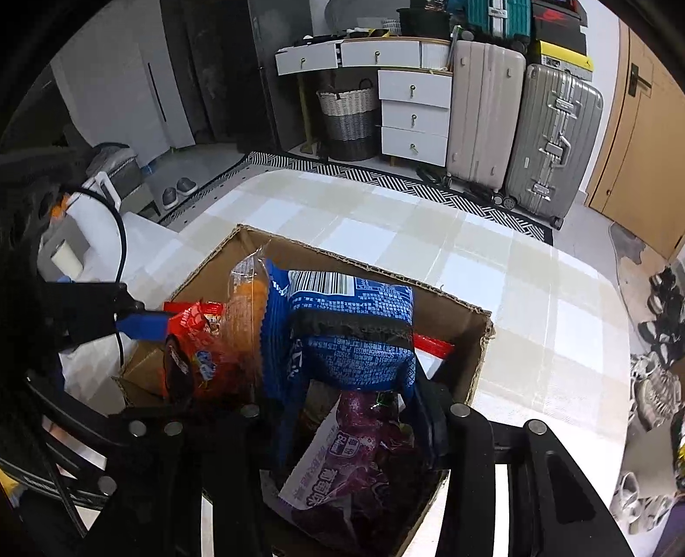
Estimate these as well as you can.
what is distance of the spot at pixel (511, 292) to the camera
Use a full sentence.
Judging by eye, the spot at pixel (511, 292) is 27.2 cm from the camera.

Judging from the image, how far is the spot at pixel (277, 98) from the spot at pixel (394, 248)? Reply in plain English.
Straight-line distance, the spot at pixel (277, 98) to the spot at pixel (394, 248): 192.6 cm.

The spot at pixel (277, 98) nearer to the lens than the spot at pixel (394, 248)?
nope

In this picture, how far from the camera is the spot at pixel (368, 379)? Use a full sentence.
Looking through the camera, the spot at pixel (368, 379) is about 9.8 cm away.

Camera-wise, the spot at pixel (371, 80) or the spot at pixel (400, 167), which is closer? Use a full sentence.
In the comparison between the spot at pixel (371, 80) and the spot at pixel (400, 167), the closer to the camera is the spot at pixel (371, 80).

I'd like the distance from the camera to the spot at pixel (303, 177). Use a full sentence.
Measured from the camera, the spot at pixel (303, 177) is 46.6 cm away.

